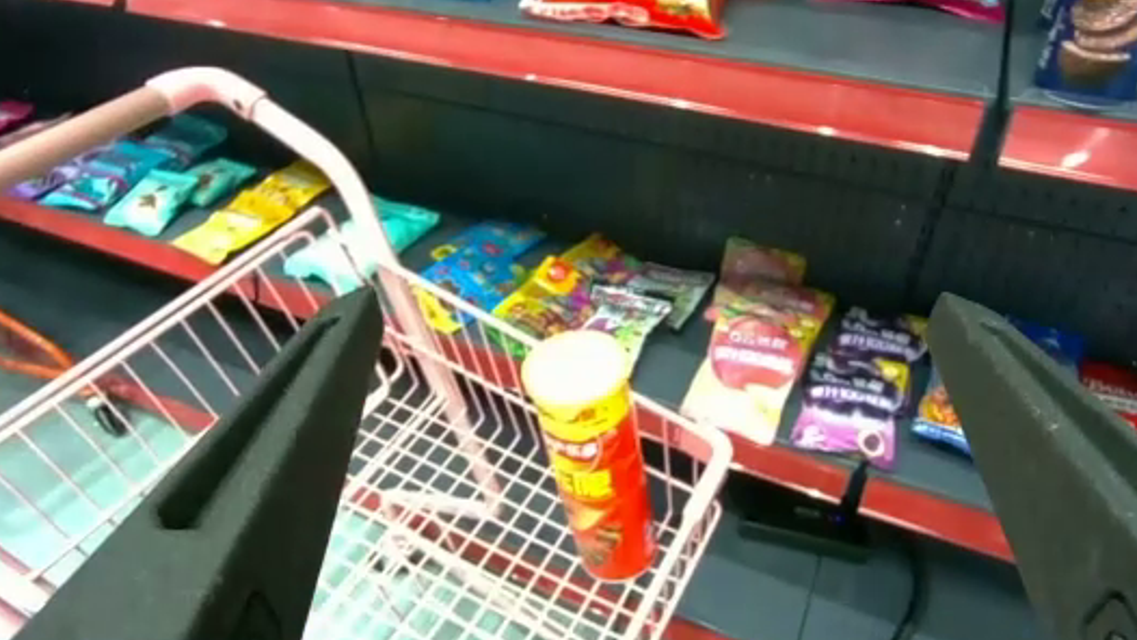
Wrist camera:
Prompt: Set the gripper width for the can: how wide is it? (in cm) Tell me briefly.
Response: About 6.4 cm.

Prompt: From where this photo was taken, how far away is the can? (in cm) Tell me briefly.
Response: 46.4 cm from the camera.

